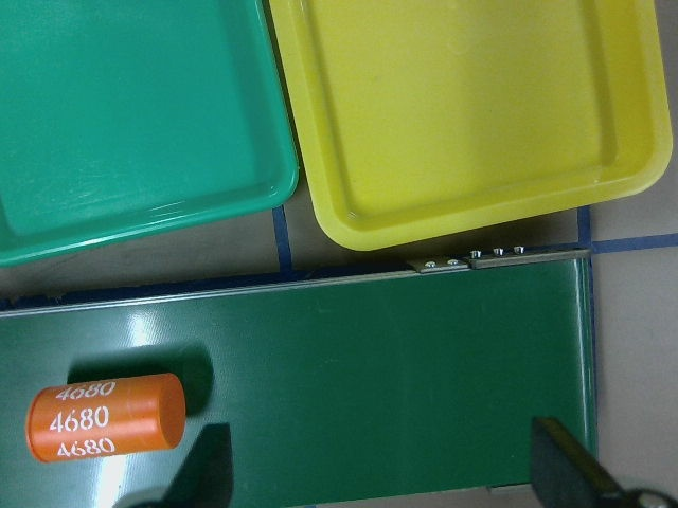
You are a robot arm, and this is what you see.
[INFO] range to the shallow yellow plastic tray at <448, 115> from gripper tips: 11in
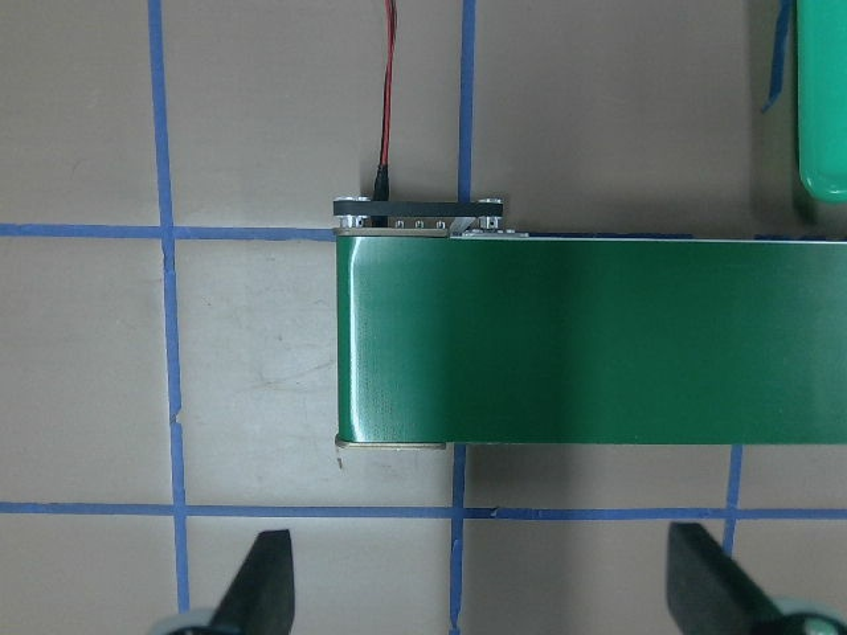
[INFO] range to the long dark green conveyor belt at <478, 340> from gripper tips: 11in
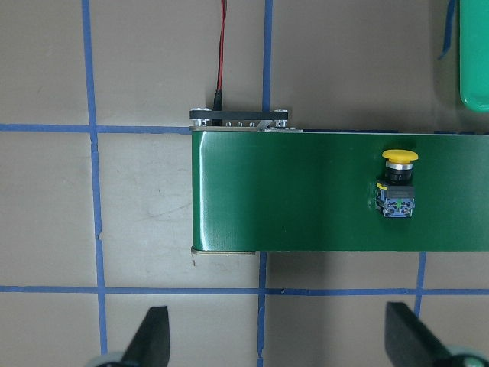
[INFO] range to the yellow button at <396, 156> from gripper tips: 13in
